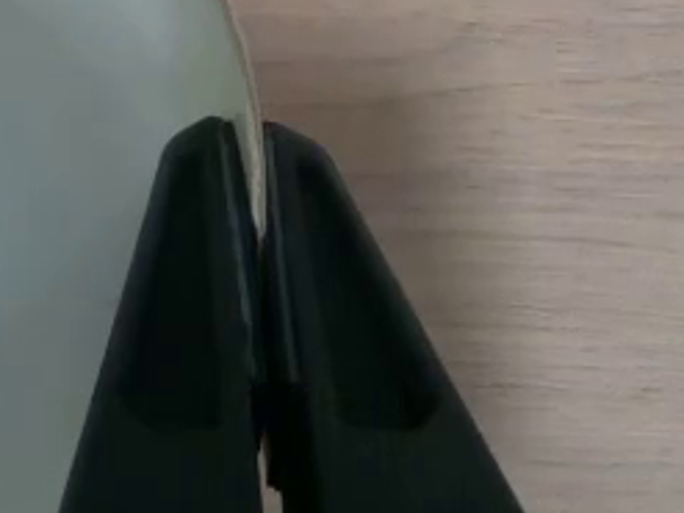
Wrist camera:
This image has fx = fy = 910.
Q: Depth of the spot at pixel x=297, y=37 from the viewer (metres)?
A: About 0.145m.
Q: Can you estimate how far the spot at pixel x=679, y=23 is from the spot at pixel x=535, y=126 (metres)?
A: About 0.027m.
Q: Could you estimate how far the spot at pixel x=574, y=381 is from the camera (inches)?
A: About 5.7in.
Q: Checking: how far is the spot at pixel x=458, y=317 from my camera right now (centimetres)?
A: About 14.4cm.
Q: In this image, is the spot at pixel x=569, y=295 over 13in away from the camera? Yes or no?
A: No.
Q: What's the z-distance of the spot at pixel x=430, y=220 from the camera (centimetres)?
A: About 14.5cm.
